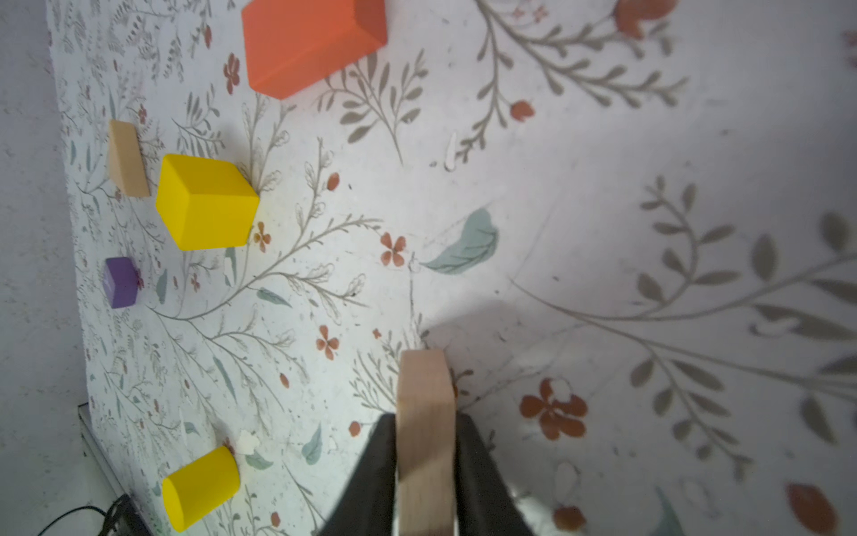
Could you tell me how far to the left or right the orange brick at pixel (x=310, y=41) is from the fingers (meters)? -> Estimate: 0.037 m to the left.
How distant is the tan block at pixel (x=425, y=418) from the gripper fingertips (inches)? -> It measures 1.0 in.
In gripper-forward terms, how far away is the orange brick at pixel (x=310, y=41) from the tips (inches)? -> Still 2.3 in.
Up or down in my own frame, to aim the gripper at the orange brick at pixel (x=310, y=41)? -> The gripper should go up.
